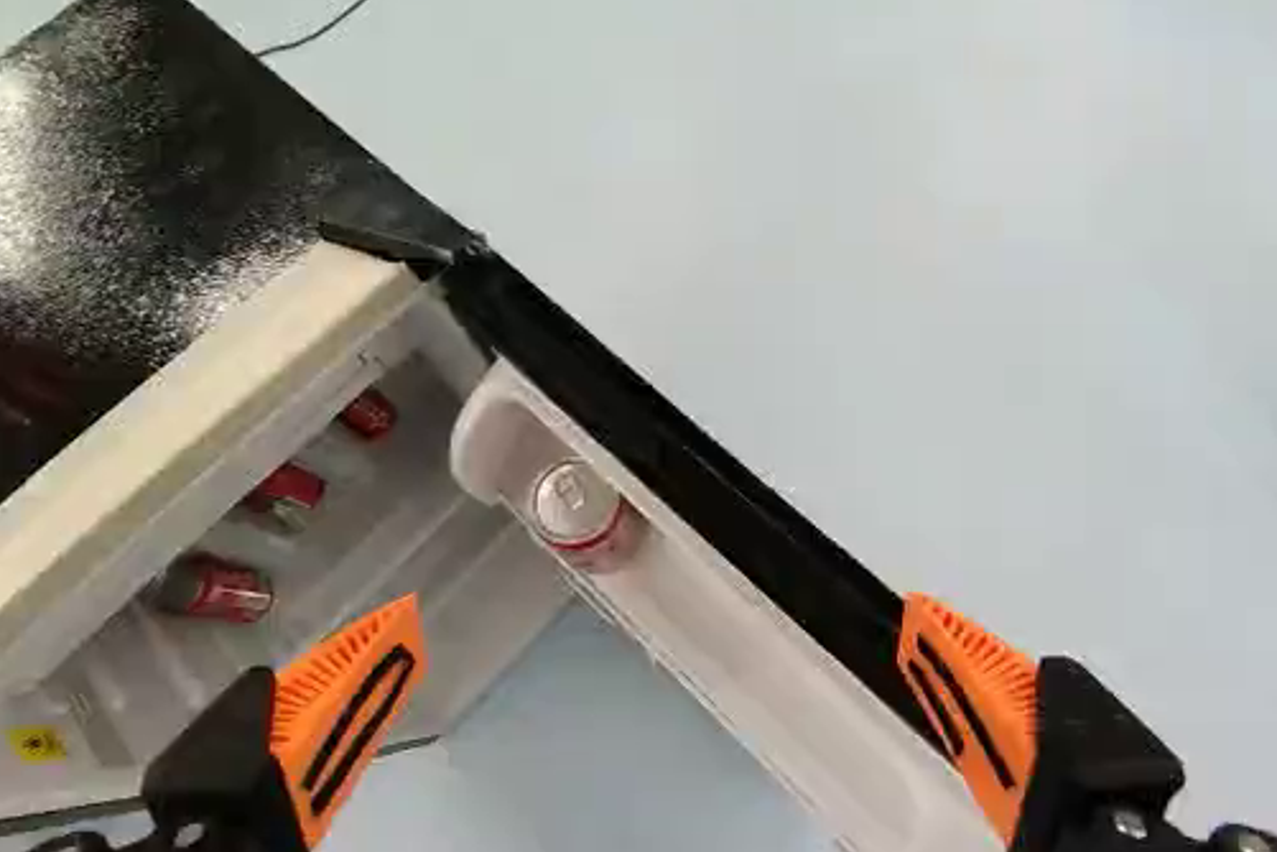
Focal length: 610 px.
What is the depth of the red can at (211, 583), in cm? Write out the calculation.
Actual span ≈ 6.0 cm
Opposite edges: (206, 619), (216, 559)
Span in the image = √((216 - 206)² + (619 - 559)²) = 61 px
Distance from the camera = focal length · actual span / span in the image = 610 · 6.0 / 61 = 60.0 cm
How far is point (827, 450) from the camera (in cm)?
110.9
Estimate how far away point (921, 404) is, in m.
1.128
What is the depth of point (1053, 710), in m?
0.127
